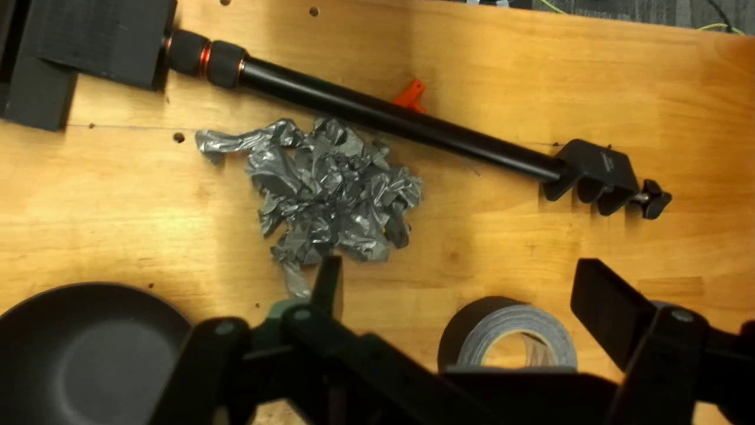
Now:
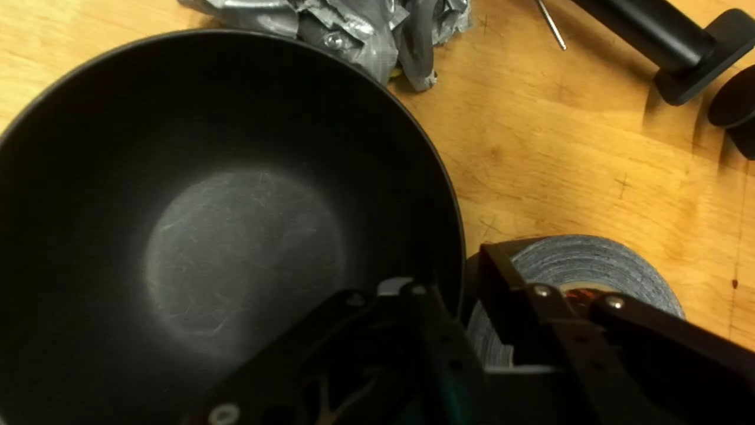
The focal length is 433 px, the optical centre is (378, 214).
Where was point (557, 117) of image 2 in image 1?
[485, 221]
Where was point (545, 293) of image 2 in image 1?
on the gripper
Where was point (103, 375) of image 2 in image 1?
out of view
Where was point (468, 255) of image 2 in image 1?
[450, 317]
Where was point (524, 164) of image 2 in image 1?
[471, 256]
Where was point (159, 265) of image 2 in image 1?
hidden
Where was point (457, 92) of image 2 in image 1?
[424, 228]
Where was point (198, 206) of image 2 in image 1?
hidden
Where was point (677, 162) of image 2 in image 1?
[563, 221]
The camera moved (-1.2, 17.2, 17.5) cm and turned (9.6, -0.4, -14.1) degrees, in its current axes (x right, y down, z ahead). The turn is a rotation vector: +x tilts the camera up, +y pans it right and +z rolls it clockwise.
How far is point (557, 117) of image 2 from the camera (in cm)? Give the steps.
Match in image 1: (485, 221)
Lens distortion: small
Without the rotation = (485, 221) rotated by (-9.6, 0.4, 14.1) degrees = (476, 321)
Disparity in y = 321 - 117 = 204 px
Pixels from centre = 321 - 214 = 107 px
Depth = (focal length * move down - pixels from centre * move ahead) / disparity = (433 * 17.2 - 107 * 17.5) / 204 = (7447.6 - 1872.5) / 204 = 5575.1 / 204 = 27.3 cm
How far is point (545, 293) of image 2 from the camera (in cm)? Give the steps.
Match in image 1: it moves with the camera, so can't triangulate
Depth by eye ≈ 12.6 cm
